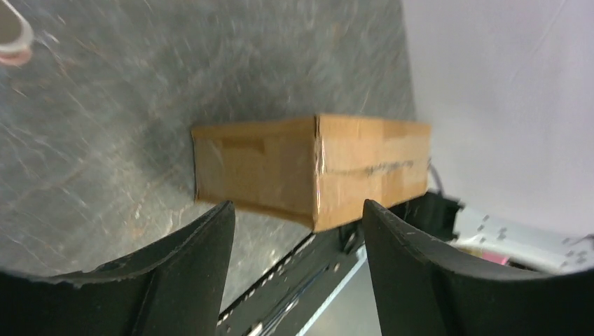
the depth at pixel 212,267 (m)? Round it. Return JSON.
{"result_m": 0.11}

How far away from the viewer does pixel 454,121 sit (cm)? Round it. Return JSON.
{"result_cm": 69}

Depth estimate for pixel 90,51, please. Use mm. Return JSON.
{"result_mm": 237}

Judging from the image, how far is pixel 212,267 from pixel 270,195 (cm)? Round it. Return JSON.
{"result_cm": 12}

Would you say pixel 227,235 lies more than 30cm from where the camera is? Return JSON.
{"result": false}

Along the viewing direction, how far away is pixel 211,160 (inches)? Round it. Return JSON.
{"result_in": 11}

